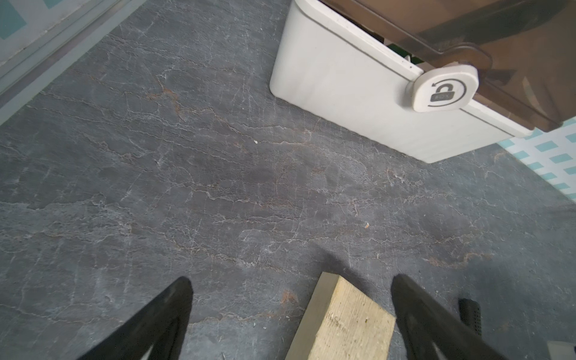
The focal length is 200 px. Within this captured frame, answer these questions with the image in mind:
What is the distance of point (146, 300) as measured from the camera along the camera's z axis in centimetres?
17.7

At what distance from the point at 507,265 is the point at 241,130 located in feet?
1.703

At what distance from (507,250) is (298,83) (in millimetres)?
489

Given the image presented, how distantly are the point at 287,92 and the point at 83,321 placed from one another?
278mm

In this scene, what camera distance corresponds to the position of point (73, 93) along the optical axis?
202 millimetres

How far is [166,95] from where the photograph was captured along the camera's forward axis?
234 mm

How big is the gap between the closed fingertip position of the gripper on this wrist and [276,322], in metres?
0.148

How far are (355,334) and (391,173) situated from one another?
22.3 centimetres

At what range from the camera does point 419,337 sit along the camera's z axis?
79 mm

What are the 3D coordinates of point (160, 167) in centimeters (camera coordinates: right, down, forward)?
(-13.6, -0.7, 21.1)

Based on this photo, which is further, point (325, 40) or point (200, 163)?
point (200, 163)

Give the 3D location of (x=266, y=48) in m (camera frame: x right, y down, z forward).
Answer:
(-0.037, -0.180, 0.307)

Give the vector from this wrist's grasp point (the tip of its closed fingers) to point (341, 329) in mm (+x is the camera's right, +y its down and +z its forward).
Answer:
(49, 89, 98)

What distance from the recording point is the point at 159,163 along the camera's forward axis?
0.211 m

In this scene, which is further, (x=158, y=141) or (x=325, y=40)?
(x=158, y=141)

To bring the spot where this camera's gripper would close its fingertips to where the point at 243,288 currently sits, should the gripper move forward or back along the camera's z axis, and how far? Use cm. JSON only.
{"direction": "forward", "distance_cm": 11.2}

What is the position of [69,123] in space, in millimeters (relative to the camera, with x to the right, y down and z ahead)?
(-213, -46, 193)

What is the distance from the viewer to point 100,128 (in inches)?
7.94

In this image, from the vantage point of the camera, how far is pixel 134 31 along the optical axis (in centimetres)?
24.2

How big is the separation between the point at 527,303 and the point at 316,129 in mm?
479

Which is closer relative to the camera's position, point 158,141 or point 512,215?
point 158,141

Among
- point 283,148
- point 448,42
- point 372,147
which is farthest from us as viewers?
point 372,147

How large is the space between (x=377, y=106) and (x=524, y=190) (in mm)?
515

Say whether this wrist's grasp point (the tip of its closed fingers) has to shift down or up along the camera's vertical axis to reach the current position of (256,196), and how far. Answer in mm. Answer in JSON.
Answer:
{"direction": "up", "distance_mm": 26}

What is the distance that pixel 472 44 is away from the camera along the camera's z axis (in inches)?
6.77

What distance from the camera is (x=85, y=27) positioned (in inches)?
9.36

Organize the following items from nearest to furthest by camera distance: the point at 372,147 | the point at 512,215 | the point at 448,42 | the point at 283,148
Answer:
the point at 448,42 → the point at 283,148 → the point at 372,147 → the point at 512,215
